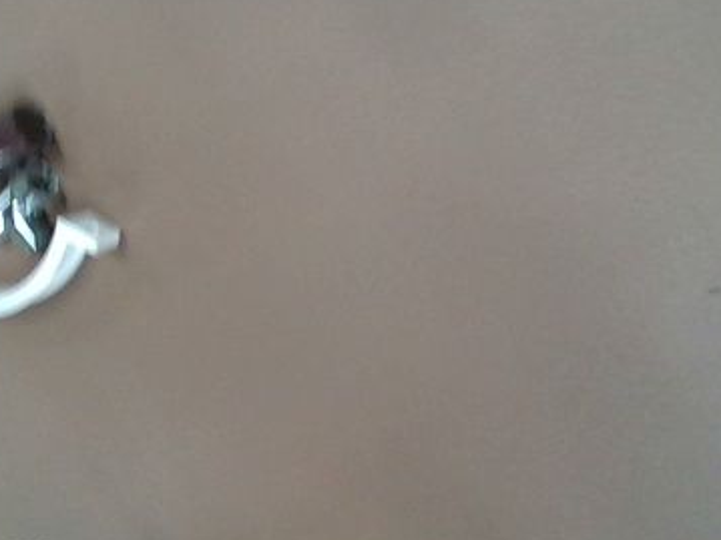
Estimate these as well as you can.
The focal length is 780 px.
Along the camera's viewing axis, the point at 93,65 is 16.1 inches out.
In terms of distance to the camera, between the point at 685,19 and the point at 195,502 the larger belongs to the point at 195,502.
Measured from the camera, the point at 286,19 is 14.7 inches away.
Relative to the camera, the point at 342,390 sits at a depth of 16.6 inches.
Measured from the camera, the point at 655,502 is 15.4 inches away.
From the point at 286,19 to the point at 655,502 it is 11.8 inches.
